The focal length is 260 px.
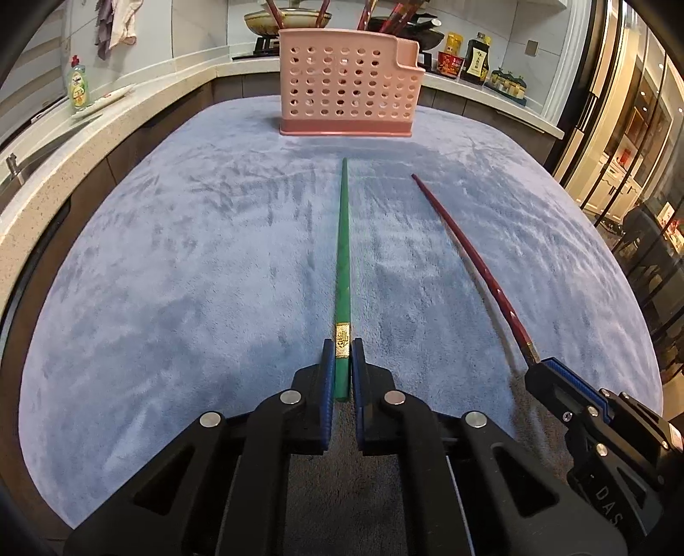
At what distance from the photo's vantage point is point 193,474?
40mm

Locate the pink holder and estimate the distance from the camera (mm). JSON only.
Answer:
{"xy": [349, 84], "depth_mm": 254}

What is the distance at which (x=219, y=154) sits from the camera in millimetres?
259

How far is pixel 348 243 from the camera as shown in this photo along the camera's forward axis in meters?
0.18

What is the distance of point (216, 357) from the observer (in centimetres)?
12.5

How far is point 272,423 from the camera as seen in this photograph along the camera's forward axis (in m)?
0.06

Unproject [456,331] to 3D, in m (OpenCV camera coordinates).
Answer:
(0.069, 0.033, 0.147)

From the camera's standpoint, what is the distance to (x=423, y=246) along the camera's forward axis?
0.19 meters

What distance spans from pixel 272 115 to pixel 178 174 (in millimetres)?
197

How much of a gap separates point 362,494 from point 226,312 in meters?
0.12

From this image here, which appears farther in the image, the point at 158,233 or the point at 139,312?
the point at 158,233

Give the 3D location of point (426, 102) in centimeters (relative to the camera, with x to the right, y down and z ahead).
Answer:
(26.7, -55.7, 67.4)

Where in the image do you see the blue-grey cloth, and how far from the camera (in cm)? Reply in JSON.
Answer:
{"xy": [170, 255], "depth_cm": 16.4}

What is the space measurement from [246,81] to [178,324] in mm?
761

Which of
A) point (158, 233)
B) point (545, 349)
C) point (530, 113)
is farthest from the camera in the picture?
point (530, 113)

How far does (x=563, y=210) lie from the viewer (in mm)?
271

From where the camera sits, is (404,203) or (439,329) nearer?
(439,329)

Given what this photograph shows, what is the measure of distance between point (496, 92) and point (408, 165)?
118.8cm

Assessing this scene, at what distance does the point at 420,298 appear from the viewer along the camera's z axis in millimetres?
160
